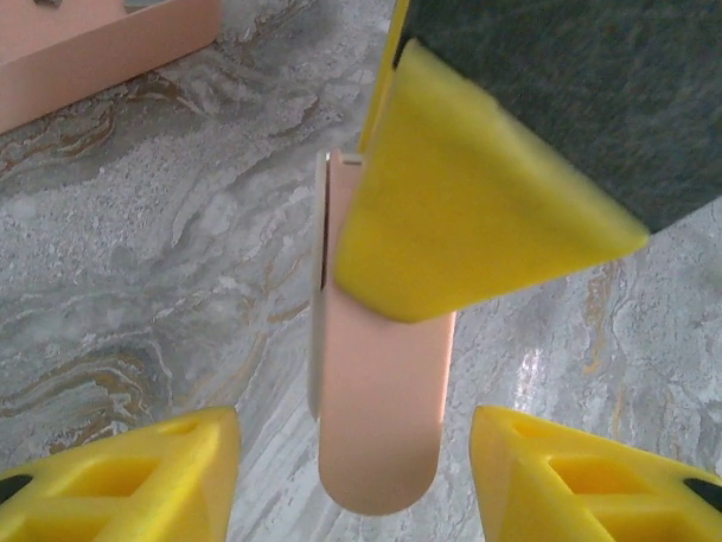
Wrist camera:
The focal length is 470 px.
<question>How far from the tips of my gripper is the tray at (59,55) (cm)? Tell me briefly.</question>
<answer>Measured at the fingertips, my distance to the tray at (59,55) is 22.5cm.</answer>
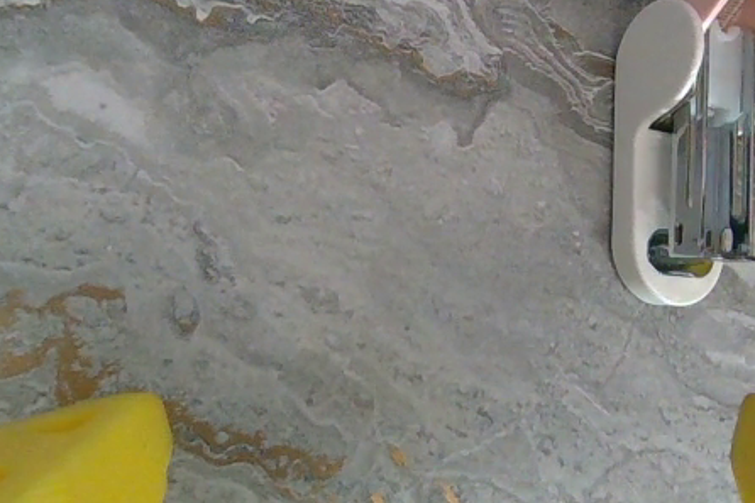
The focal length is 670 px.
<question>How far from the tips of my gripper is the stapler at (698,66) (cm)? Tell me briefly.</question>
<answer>Measured at the fingertips, my distance to the stapler at (698,66) is 8.8cm.</answer>
